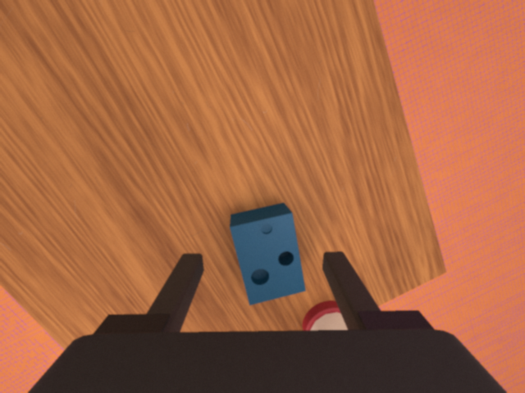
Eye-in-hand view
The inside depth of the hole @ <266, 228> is 0.4 centimetres.
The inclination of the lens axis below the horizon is 75 degrees.
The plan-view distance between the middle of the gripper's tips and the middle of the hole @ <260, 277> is 11.5 centimetres.
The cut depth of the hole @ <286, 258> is 2.5 centimetres.
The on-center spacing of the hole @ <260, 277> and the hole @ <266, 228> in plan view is 6.9 centimetres.
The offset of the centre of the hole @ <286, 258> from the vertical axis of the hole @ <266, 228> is 5.1 centimetres.
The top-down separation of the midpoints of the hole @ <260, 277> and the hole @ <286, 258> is 4.3 centimetres.
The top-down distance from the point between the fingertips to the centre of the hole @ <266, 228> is 5.1 centimetres.
